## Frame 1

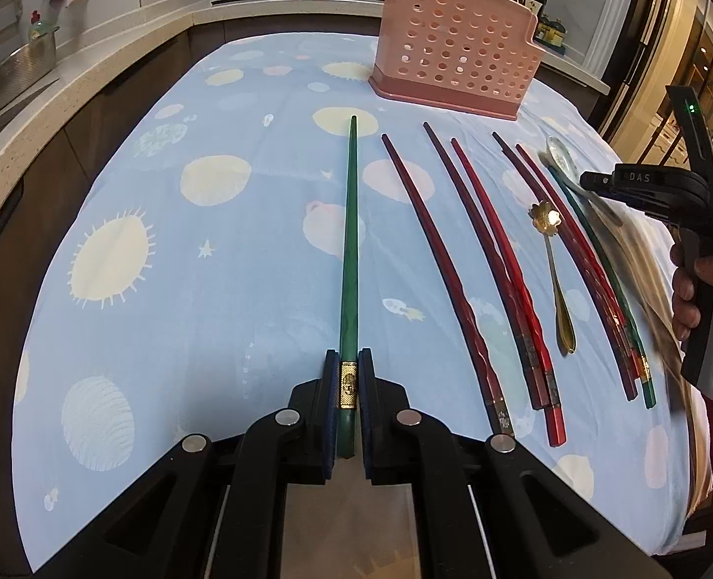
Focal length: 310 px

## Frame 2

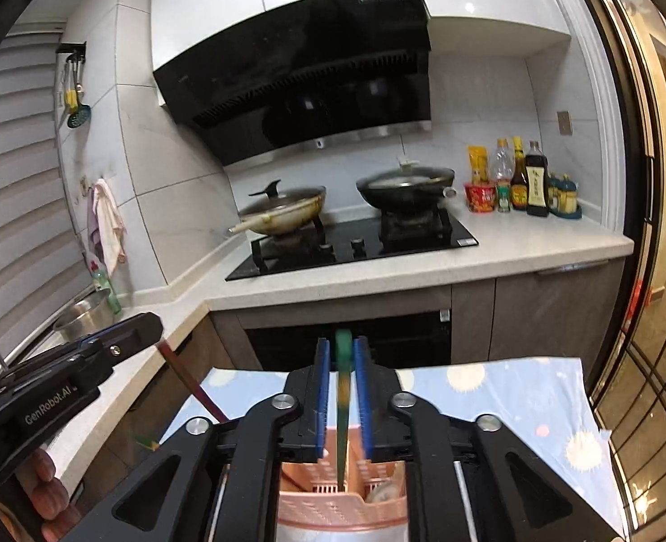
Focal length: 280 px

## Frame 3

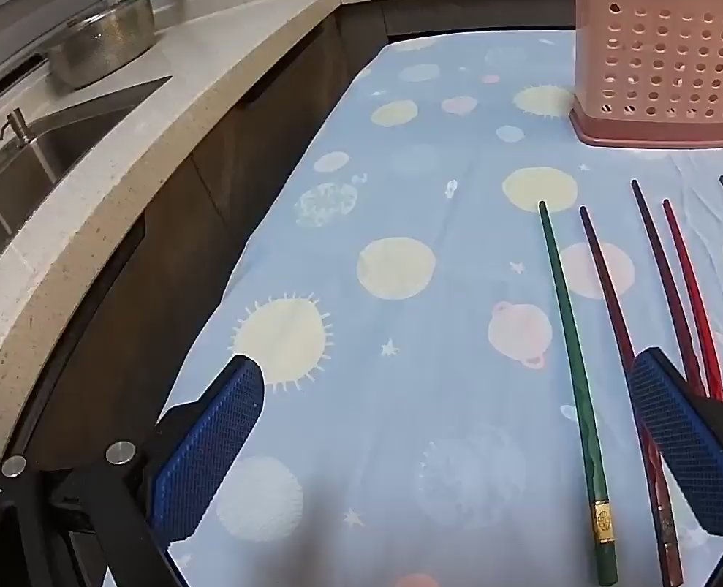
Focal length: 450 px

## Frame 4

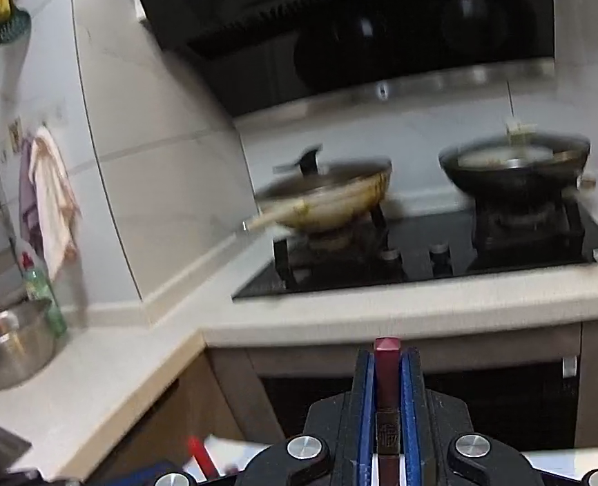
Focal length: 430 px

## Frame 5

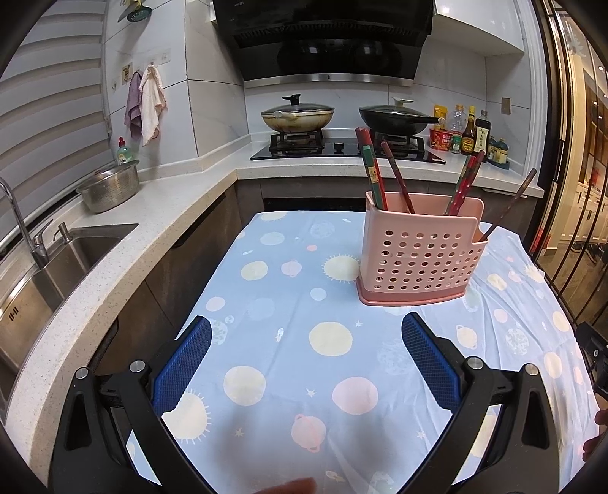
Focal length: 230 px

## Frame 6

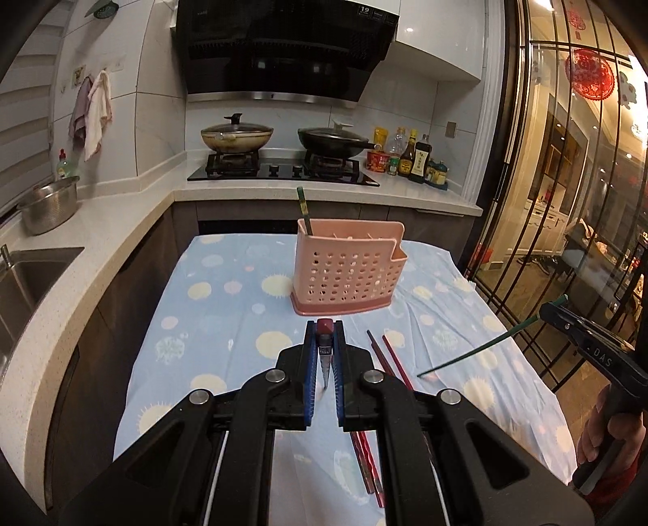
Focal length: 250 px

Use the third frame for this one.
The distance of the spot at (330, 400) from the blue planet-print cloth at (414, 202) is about 0.16 m.
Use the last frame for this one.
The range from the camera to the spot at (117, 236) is 0.41 m.
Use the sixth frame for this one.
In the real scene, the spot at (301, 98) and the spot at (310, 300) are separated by 1.12 m, point to point.
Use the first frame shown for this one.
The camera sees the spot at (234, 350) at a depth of 0.12 m.
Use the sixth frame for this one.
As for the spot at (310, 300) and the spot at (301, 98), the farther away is the spot at (301, 98).
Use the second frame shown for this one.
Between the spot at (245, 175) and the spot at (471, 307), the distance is 1.06 m.
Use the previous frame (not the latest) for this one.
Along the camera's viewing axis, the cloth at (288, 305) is 0.32 m out.
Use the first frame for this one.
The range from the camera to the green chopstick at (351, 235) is 0.16 m.
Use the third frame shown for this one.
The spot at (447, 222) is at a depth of 0.29 m.
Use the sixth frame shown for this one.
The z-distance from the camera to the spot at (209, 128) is 0.85 m.
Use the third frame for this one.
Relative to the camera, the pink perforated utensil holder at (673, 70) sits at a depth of 0.24 m.
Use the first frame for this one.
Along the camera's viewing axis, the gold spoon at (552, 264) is 0.17 m out.
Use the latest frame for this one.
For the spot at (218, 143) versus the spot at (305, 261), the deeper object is the spot at (218, 143).
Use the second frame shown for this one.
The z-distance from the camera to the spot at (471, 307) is 0.64 m.
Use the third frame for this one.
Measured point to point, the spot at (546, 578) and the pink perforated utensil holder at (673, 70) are 0.34 m apart.
